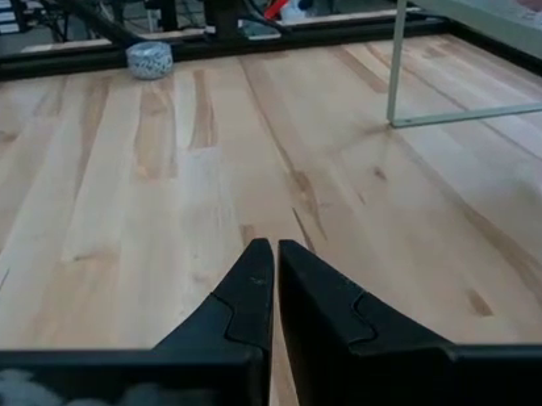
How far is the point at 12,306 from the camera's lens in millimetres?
260

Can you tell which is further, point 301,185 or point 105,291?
point 301,185

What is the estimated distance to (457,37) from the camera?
684 millimetres

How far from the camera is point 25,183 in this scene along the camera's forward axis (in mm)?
375

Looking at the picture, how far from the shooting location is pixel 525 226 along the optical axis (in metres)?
0.316

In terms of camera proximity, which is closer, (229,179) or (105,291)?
(105,291)

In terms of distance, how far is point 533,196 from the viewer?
34.4cm

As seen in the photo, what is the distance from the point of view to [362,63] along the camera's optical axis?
0.601 meters

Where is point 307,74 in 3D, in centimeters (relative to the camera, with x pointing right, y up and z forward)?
(4.8, 17.4, 57.5)

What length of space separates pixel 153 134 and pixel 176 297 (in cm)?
23.2

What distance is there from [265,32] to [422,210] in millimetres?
446

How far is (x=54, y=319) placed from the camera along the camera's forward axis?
0.252 metres

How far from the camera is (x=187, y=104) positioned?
1.663ft

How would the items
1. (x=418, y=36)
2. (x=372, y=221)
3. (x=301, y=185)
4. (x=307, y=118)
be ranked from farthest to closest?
(x=418, y=36) → (x=307, y=118) → (x=301, y=185) → (x=372, y=221)

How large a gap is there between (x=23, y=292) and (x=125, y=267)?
67 mm

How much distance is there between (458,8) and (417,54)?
13.32 inches

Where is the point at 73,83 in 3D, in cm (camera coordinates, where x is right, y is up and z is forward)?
(-28.0, 16.9, 57.9)

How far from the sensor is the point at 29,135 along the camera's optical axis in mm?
450

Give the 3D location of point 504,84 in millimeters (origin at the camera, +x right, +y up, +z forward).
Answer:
(278, 142, 523)

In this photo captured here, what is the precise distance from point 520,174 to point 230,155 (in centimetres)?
25.0

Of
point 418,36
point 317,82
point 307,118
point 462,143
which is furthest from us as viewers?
point 418,36

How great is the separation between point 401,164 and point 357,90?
0.173 metres

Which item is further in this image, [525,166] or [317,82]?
[317,82]
